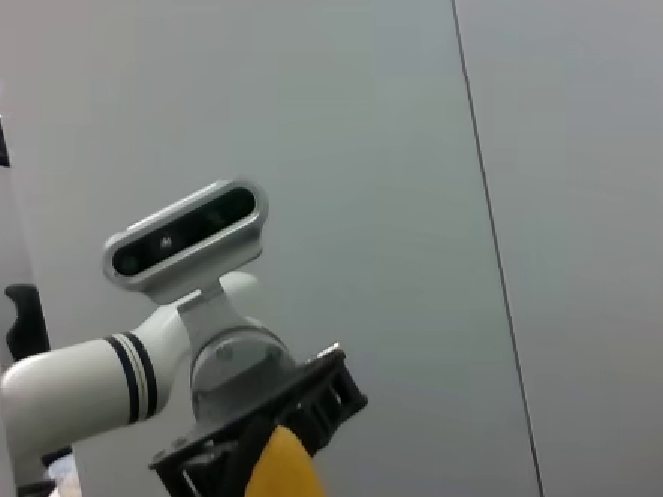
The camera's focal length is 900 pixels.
From the lens, the spot at <448, 294> is about 32.0 inches away.
From where the picture was taken, the spot at <361, 282> is about 31.6 inches away.
The Euclidean distance from the spot at <313, 3> to the spot at <386, 327> measures 11.4 inches.
Measured from the camera, the spot at <148, 156> is 30.7 inches away.
Going straight from the spot at <448, 294> to the spot at <361, 282> covers 3.2 inches.
Seen from the camera, the spot at <386, 327> lies at a depth of 31.8 inches.
The camera sees the spot at <313, 3> at a depth of 31.1 inches.
Seen from the camera, the spot at <394, 464> lies at a depth of 32.1 inches.
